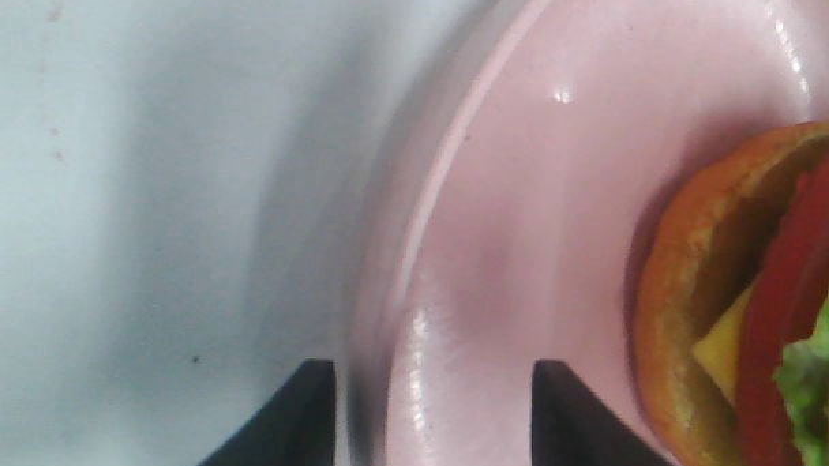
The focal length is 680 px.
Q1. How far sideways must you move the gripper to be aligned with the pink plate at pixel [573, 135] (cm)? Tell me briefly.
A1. Roughly 3.4 cm to the right.

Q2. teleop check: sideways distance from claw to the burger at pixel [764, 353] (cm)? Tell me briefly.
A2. 6.9 cm to the right.

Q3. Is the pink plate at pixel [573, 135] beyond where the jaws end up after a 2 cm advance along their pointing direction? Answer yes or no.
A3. yes

